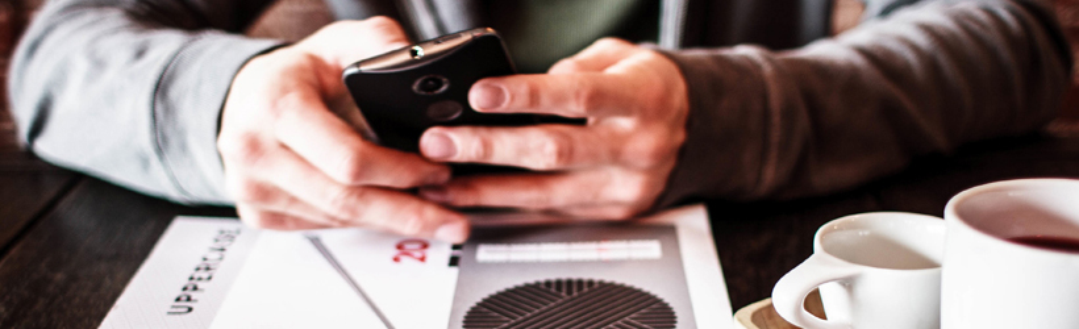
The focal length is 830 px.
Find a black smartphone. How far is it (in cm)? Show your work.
Position in the image: (429, 87)
Edges: (357, 104), (512, 66)
Size in the image = √((512 − 357)² + (104 − 66)²) = 160 px
Physical size ≈ 7.0 cm
Depth = focal length × physical size ÷ size in the image = 830 × 7.0 ÷ 160 = 36.3 cm
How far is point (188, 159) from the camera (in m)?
0.455
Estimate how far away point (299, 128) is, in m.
0.386
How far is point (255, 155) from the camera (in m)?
0.405
